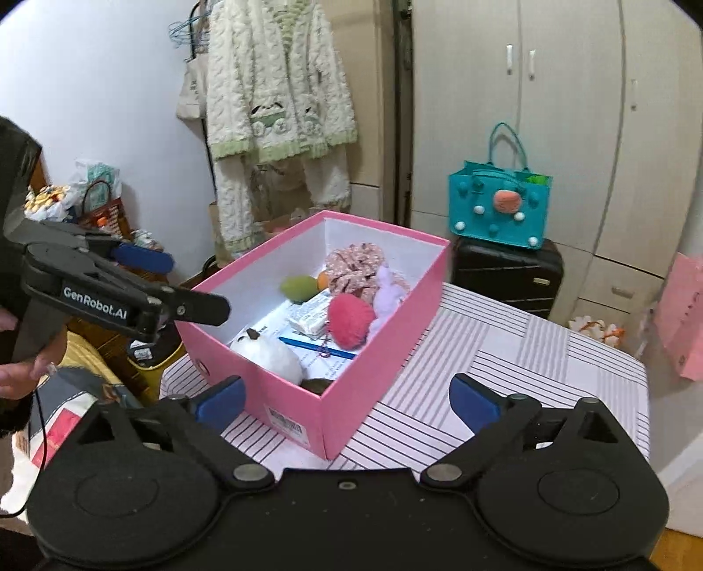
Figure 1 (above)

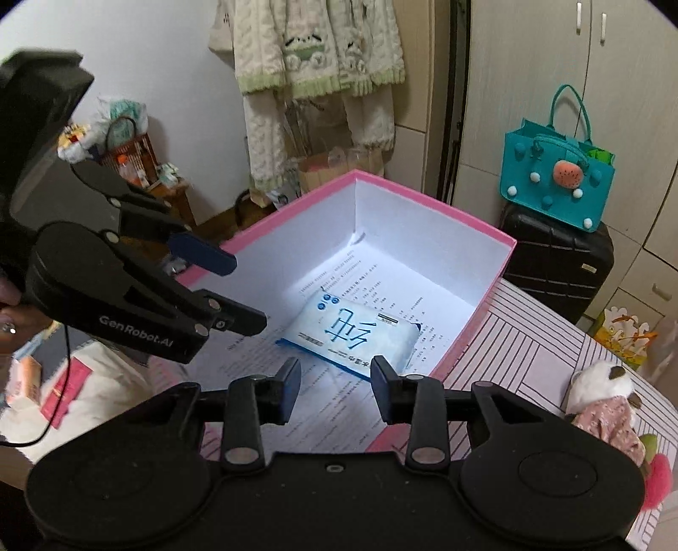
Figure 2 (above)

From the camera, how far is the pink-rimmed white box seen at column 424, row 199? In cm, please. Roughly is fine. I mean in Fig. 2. 30 centimetres
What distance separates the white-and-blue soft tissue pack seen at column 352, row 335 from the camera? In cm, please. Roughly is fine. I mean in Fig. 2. 30 centimetres
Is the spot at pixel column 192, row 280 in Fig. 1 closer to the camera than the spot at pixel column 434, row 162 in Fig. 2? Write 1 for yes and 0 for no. 0
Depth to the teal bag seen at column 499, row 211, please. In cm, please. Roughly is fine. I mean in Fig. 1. 79 centimetres
